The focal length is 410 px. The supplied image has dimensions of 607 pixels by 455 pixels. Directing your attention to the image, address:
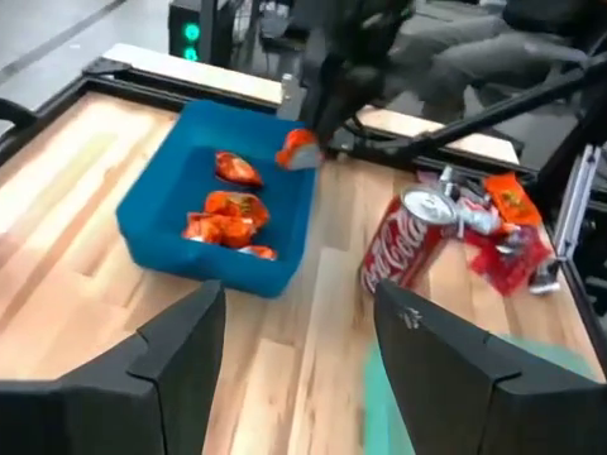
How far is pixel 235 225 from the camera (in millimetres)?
453

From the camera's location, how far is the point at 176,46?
81.56 inches

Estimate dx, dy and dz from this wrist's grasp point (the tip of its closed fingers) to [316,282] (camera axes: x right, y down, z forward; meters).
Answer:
(0.014, 0.041, 0.349)

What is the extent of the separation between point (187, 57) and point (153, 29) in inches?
43.90

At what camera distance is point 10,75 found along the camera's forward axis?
2149 mm

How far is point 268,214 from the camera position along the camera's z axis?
1.693ft

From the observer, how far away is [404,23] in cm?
34.6

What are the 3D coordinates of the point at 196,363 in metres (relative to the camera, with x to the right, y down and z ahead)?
(-0.019, 0.025, 0.073)

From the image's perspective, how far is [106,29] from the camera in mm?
2762

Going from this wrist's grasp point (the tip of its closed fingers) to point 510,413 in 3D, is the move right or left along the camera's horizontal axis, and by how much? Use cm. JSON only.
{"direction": "right", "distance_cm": 2.9}

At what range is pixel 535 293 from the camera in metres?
0.520

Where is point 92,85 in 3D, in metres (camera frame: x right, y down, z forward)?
(-0.336, -0.228, 0.626)

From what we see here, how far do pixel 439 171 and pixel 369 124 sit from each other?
0.490 feet

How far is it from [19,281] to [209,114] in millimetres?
314

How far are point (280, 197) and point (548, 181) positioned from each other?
0.394 meters

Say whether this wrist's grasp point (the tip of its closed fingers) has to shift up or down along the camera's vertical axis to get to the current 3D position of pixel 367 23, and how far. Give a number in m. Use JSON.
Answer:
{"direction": "up", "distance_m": 0.174}

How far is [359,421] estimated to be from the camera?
14.15 inches

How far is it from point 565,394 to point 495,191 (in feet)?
2.038

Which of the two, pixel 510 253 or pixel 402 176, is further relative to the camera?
pixel 402 176

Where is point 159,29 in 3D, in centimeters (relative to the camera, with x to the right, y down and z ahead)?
(-105.8, -145.9, 293.2)

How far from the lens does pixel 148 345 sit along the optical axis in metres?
0.066

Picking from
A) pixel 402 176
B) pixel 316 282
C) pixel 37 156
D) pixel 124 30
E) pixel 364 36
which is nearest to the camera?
pixel 364 36

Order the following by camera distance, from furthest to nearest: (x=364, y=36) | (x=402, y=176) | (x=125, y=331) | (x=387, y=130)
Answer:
(x=387, y=130) → (x=402, y=176) → (x=125, y=331) → (x=364, y=36)

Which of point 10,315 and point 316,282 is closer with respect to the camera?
point 10,315

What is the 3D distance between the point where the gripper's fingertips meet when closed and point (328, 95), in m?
0.291

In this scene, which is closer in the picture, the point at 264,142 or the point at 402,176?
the point at 264,142

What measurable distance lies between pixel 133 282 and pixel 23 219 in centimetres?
15.4
